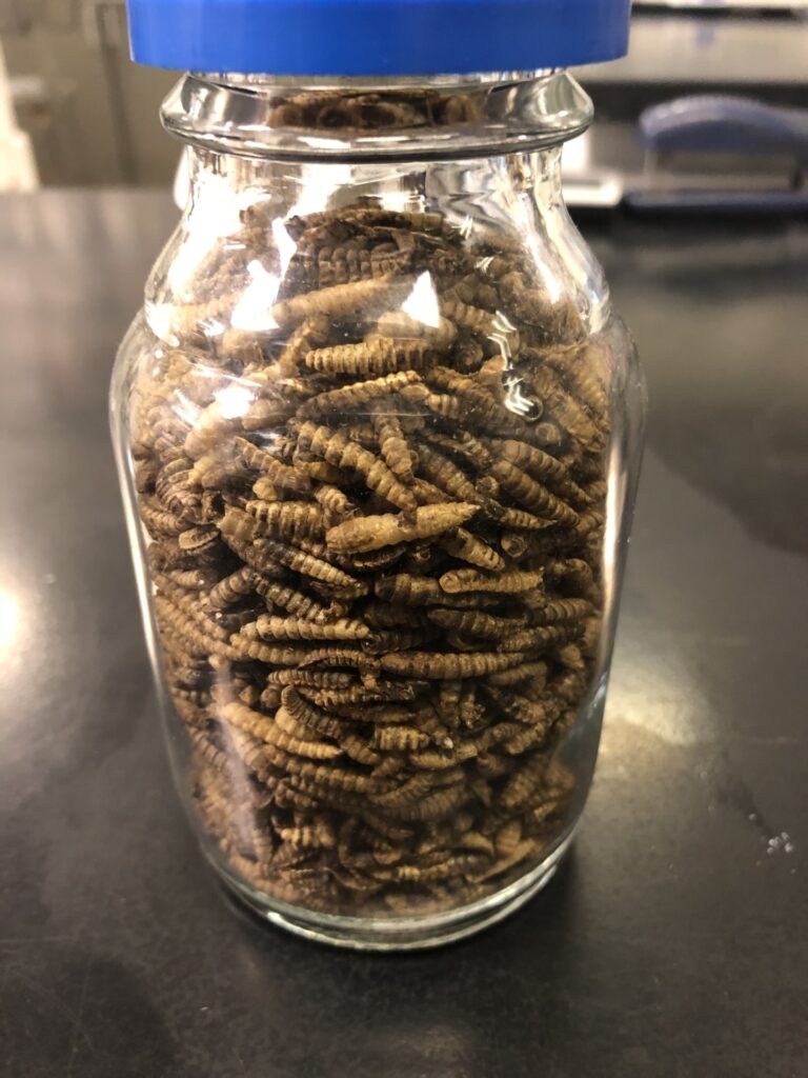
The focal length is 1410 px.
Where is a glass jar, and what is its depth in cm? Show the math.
Pixel: (376, 493)
Opposite edges: (369, 79), (389, 945)
Apparent size = sqrt((389 - 369)**2 + (945 - 79)**2) = 866 px
Actual size ~ 13.7 cm
Depth = focal length * actual size / apparent size = 1410 * 13.7 / 866 = 22.3 cm
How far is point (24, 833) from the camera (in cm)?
27.2
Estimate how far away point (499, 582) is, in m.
0.216
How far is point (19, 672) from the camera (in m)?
0.313
